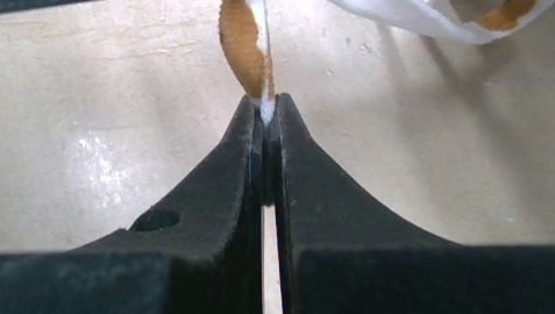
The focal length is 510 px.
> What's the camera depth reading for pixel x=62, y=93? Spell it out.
twenty-four centimetres
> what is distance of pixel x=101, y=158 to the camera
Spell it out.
twenty-three centimetres
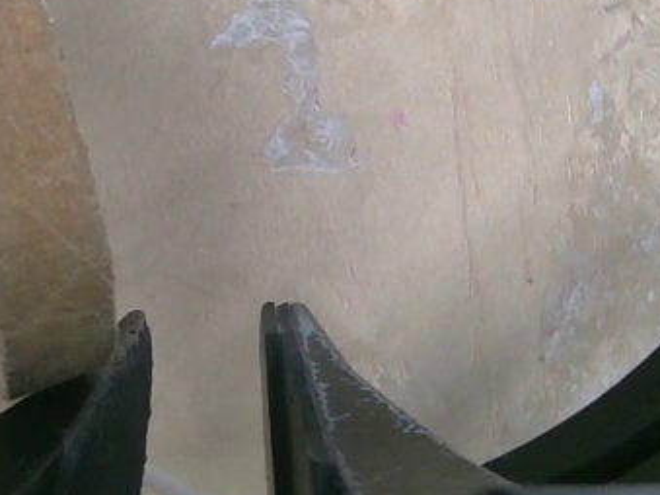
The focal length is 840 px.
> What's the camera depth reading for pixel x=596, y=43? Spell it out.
thirty centimetres
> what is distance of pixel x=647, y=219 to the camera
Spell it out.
thirty-one centimetres
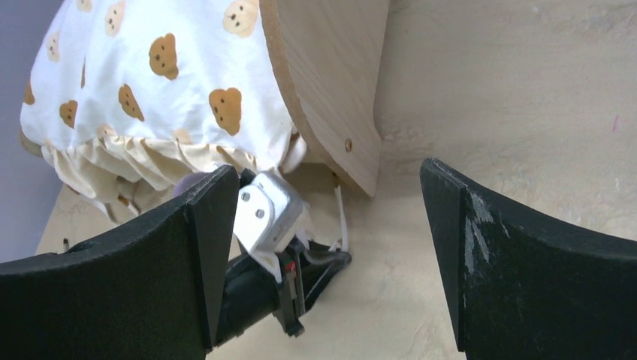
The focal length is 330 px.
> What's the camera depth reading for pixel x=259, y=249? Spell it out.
twenty-two centimetres
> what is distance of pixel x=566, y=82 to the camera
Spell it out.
thirty-three centimetres
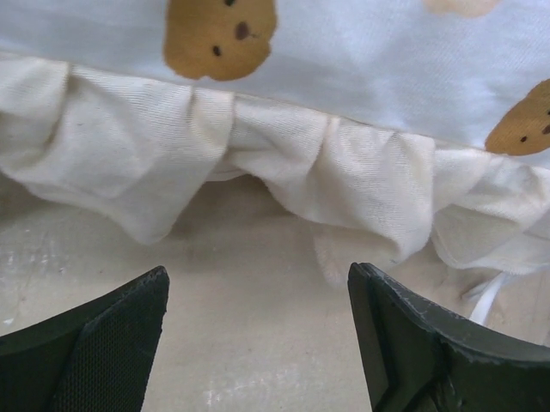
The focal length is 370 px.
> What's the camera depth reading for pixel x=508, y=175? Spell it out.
eighteen centimetres
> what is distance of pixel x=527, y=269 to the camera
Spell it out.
twenty-five centimetres
